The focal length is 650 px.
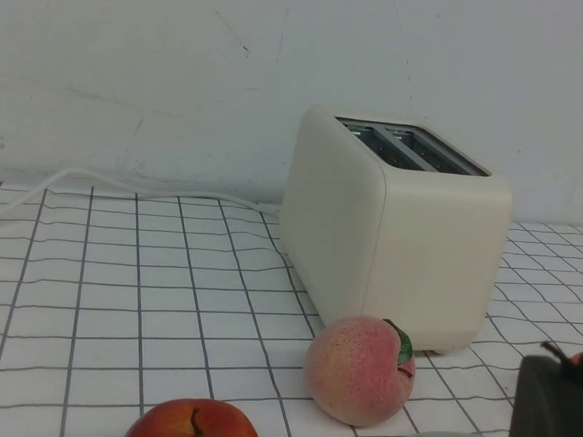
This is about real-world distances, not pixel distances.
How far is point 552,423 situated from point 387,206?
36.9 cm

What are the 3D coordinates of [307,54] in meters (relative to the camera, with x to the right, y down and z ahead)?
(0.018, -0.187, 0.752)

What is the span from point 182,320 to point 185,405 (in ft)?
0.638

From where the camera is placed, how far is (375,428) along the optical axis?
447mm

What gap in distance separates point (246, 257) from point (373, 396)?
10.75 inches

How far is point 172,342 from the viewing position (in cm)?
50.1

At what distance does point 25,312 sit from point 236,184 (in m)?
0.343

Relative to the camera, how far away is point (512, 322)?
2.078ft

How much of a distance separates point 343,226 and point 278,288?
0.450 ft

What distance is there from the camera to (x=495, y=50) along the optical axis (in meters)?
0.797

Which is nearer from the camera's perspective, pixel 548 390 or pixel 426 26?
pixel 548 390

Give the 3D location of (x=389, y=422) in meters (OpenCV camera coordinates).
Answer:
(0.069, 0.144, 0.458)

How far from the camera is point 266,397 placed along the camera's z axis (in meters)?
0.457

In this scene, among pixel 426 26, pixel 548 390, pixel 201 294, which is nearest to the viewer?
pixel 548 390

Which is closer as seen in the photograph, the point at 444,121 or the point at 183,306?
the point at 183,306

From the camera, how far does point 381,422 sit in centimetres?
45.3

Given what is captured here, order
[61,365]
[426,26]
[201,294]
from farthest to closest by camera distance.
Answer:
[426,26] > [201,294] > [61,365]

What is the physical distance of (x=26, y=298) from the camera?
1.722 feet

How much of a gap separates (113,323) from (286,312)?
14.5cm

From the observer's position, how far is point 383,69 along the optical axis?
0.779 meters

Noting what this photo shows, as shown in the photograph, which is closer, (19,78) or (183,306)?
(183,306)

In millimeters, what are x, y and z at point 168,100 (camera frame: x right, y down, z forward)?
(-137, -132, 741)

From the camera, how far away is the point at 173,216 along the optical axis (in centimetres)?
72.3
